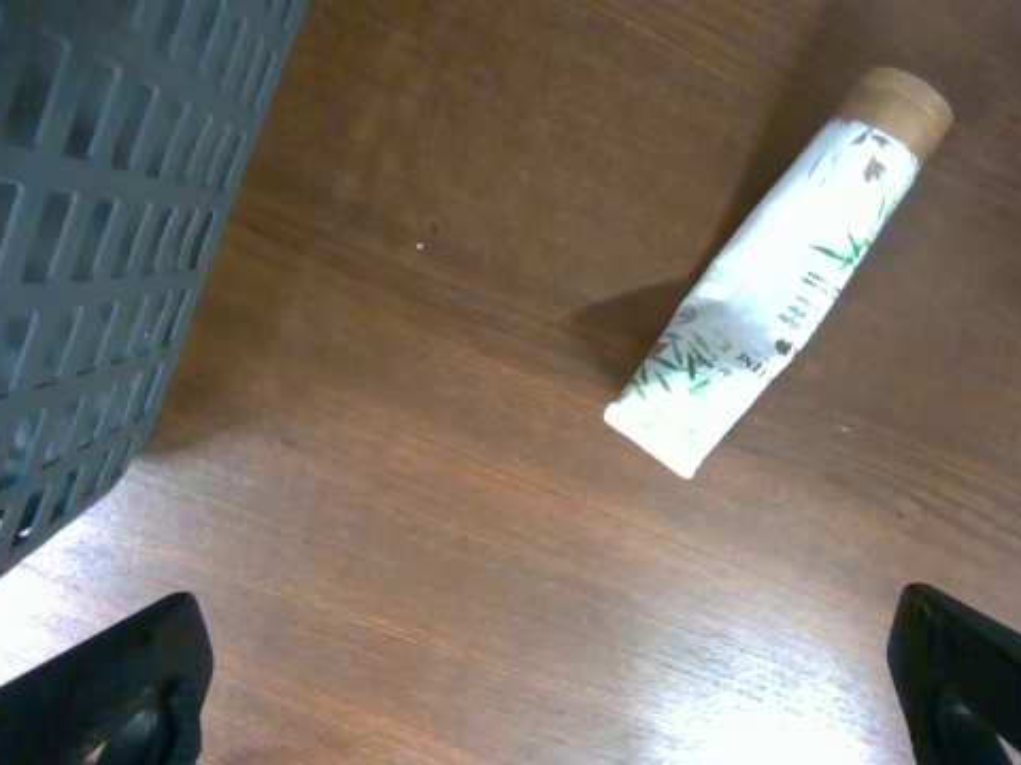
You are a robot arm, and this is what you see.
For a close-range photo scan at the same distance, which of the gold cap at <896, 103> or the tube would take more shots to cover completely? the tube
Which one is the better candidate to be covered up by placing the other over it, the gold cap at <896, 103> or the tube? the gold cap
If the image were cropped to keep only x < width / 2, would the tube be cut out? yes
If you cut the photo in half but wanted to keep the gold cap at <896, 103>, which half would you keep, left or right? right
